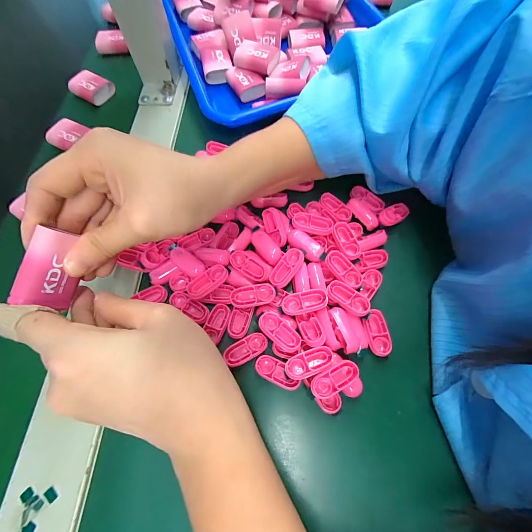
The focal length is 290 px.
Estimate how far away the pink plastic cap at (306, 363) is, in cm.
20.2
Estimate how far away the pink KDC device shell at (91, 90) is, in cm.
35.1
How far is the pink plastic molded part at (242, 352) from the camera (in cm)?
21.5
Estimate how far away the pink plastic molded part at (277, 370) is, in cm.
21.0
